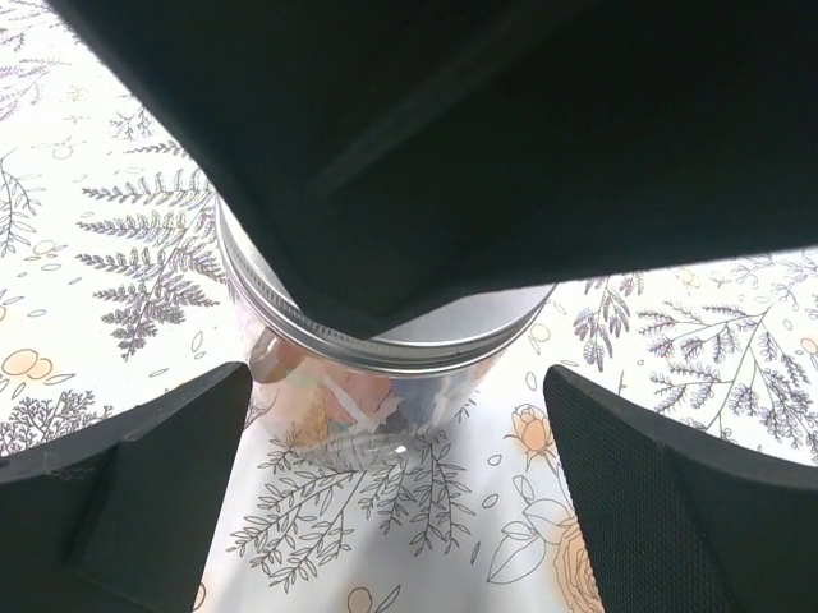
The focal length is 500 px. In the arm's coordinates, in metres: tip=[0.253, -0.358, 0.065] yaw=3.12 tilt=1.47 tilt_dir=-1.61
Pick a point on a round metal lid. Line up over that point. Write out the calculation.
Round metal lid: pixel (453, 337)
Spot straight below the gripper: (370, 429)
Offset right in the image ≈ 0.004 m
Offset up in the image ≈ -0.014 m, after correcting for the viewing angle (in raw pixels, the point is above the landing spot)
Image right, in the arm's axes = (cos(yaw), sin(yaw)) = (cos(3.12), sin(3.12)) = (-1.000, 0.022)
Image up, in the arm's axes = (-sin(yaw), cos(yaw)) = (-0.022, -1.000)
Move = offset right × image right + offset up × image up = 0.004 × (-1.000, 0.022) + (-0.014) × (-0.022, -1.000) = (-0.004, 0.014) m
Target = tip + move = (0.253, -0.358) + (-0.004, 0.014) = (0.249, -0.344) m
Distance to move = √((-0.004)² + 0.014²) = 0.015 m
Lined up to begin with (within 0.02 m)? 0.015 < 0.02, so yes
